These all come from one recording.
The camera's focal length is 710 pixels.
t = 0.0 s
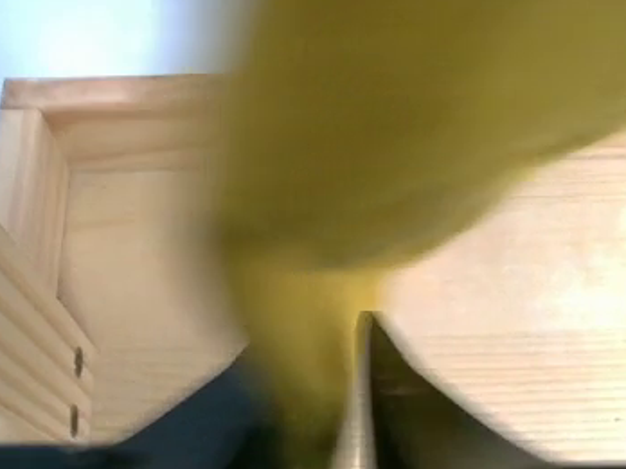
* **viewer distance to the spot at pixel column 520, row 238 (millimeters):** 307
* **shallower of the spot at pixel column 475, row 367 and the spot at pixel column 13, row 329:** spot at pixel column 13, row 329
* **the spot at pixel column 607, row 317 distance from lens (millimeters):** 293
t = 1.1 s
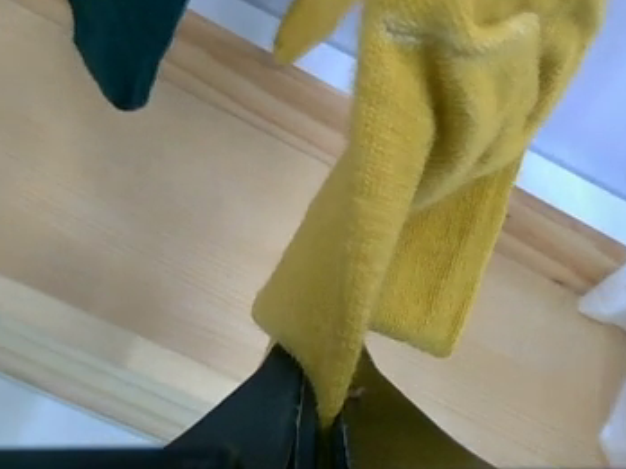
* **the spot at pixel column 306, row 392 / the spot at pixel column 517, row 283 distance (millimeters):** 408
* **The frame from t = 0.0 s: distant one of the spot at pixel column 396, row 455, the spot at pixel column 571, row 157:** spot at pixel column 571, row 157
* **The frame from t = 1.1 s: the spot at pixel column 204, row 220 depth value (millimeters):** 398
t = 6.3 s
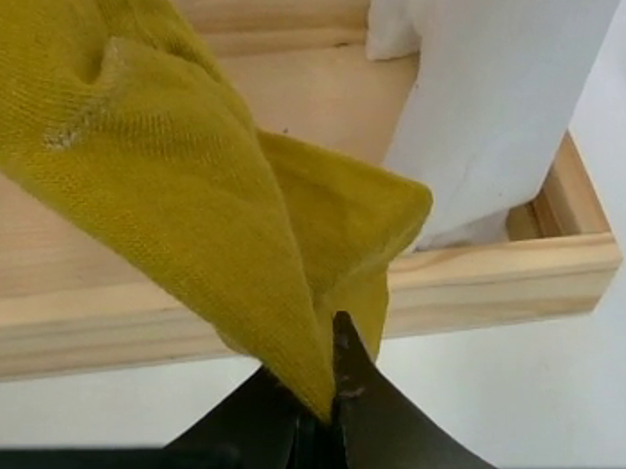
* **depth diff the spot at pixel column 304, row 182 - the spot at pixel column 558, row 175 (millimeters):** -212
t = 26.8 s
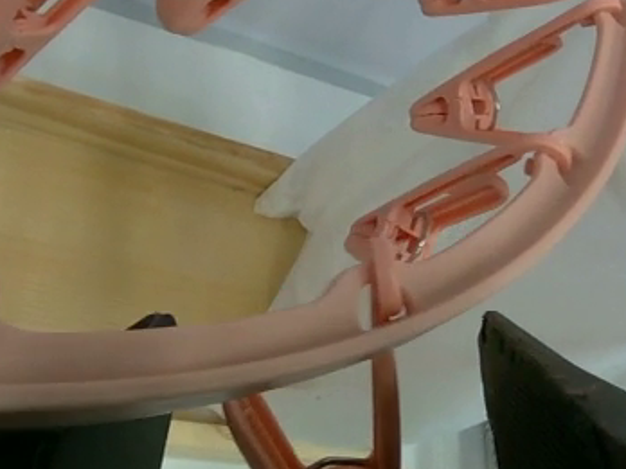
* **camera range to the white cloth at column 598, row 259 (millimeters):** 299
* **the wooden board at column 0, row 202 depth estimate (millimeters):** 492
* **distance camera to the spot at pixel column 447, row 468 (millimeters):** 600
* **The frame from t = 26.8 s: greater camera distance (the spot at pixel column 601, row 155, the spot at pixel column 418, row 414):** spot at pixel column 418, row 414
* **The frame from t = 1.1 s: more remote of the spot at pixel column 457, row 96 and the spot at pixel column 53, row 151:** spot at pixel column 53, row 151
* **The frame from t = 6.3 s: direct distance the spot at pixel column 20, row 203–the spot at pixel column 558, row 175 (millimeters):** 299
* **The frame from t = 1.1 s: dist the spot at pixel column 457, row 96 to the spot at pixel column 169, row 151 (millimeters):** 343
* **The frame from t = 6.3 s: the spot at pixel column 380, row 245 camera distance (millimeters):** 146
